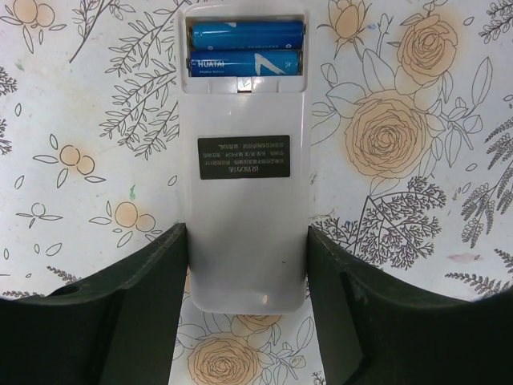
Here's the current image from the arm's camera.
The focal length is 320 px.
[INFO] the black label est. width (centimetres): 1.6
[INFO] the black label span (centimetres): 3.7
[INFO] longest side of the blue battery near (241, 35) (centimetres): 4.3
